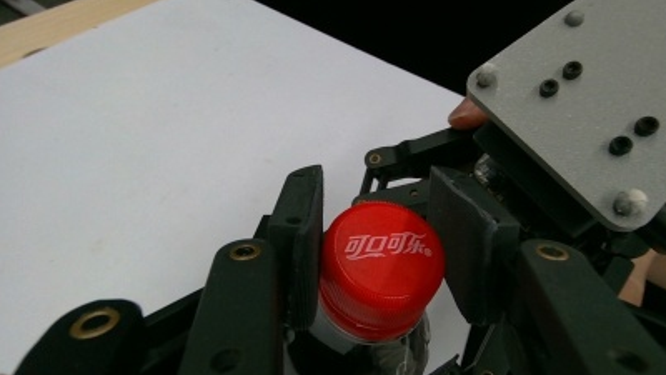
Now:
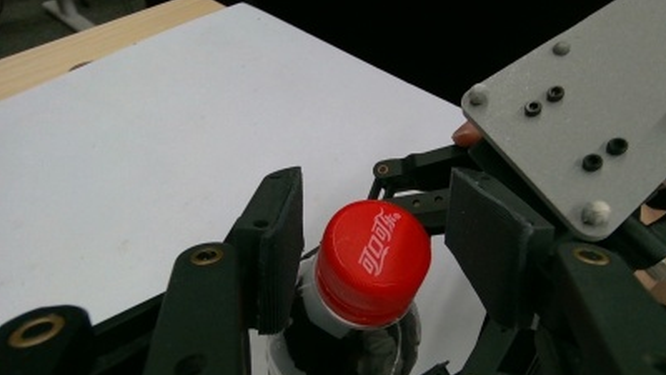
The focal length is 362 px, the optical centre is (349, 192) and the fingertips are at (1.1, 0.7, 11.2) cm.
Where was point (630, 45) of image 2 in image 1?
[654, 11]
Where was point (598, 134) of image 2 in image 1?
[624, 113]
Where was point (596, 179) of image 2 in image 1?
[626, 163]
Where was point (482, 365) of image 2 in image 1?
[495, 358]
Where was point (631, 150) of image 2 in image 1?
[663, 130]
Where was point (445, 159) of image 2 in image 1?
[441, 144]
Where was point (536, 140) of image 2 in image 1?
[555, 123]
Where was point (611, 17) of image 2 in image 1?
out of view
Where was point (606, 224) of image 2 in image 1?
[643, 214]
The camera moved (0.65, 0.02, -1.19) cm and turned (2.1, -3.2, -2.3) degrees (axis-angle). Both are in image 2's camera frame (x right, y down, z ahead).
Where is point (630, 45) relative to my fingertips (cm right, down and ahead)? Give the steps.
In image 1: (654, 11)
Lens distortion: small
With the camera's turn undone = (654, 11) rotated by (-2.1, 3.2, 2.3) degrees = (692, 32)
Shift in x = 692 - 630 = 62 px
Pixels from centre = 692 - 349 = 343 px
Depth = (focal length × move right - pixels from centre × move ahead) / shift = (362 × 0.65 - 343 × (-1.19)) / 62 = (235.3 - (-408.17)) / 62 = 643.47 / 62 = 10.4 cm
Right of the camera = (x - centre x) × depth / focal length = (630 - 349) × 10.4 / 362 = 8.1 cm
Down from the camera = (y - centre y) × depth / focal length = (45 - 192) × 10.4 / 362 = -4.2 cm
Offset = (right, down, depth) - fingertips = (8.1, -4.2, 10.4) - (1.1, 0.7, 11.2) = (7.0, -4.9, -0.8) cm
Between the fingers? no
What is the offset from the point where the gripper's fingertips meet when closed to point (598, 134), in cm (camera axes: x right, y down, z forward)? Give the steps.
In image 1: (624, 113)
Lens distortion: small
With the camera's turn undone = (624, 113) rotated by (-2.1, 3.2, 2.3) degrees = (658, 135)
Shift in x = 658 - 598 = 60 px
Pixels from centre = 658 - 349 = 309 px
Depth = (focal length × move right - pixels from centre × move ahead) / shift = (362 × 0.65 - 309 × (-1.19)) / 60 = (235.3 - (-367.71)) / 60 = 603.01 / 60 = 10.1 cm
Right of the camera = (x - centre x) × depth / focal length = (598 - 349) × 10.1 / 362 = 6.9 cm
Down from the camera = (y - centre y) × depth / focal length = (134 - 192) × 10.1 / 362 = -1.6 cm
Offset = (right, down, depth) - fingertips = (6.9, -1.6, 10.1) - (1.1, 0.7, 11.2) = (5.8, -2.3, -1.1) cm
Between the fingers? no
